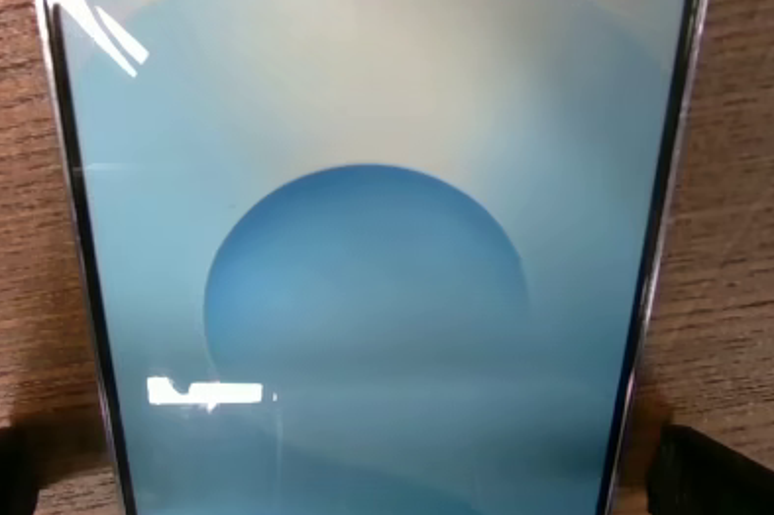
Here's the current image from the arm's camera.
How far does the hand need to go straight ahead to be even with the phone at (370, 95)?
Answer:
Estimated 0.5 cm.
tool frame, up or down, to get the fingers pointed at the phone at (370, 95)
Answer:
It's up.
